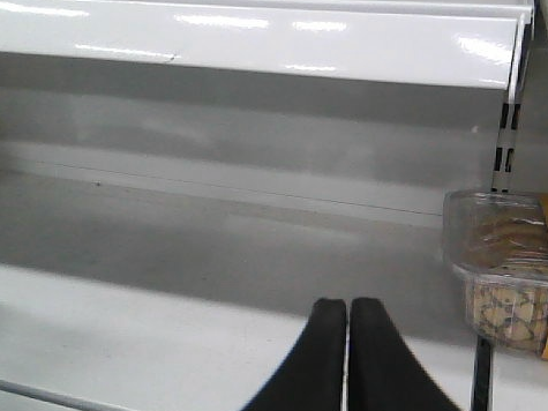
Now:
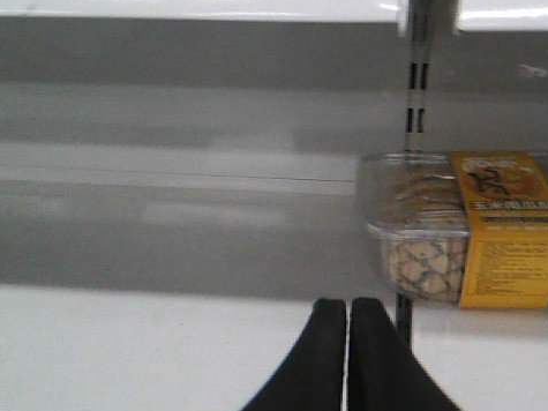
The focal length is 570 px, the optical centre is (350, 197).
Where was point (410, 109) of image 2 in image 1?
[499, 148]
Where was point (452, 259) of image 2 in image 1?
[539, 308]
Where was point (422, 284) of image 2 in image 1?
[505, 330]
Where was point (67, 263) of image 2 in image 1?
[166, 271]
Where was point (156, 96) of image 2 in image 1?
[257, 120]
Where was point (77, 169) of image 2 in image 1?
[179, 181]
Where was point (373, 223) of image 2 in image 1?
[458, 263]
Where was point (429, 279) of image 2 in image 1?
[513, 326]
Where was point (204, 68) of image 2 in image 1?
[304, 97]
